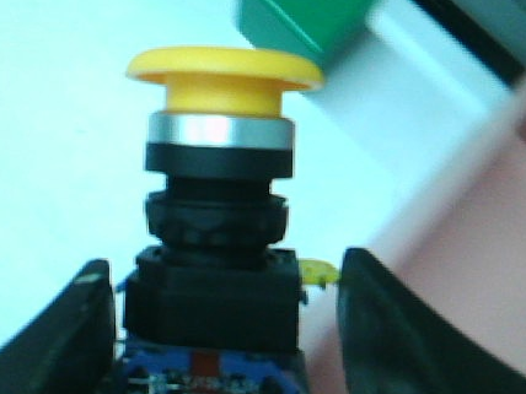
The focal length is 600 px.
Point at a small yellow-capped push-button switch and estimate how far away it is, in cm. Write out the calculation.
Position in the image: (224, 81)
Endpoints: (127, 75), (320, 86)
Size in pixels = sqrt((320 - 127)^2 + (86 - 75)^2) = 193 px
True size: about 3.5 cm
Distance = focal length * true size / size in pixels = 600 * 3.5 / 193 = 10.9 cm
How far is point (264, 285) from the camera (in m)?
0.10
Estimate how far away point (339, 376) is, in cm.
26.2
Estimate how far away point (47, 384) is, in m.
0.07
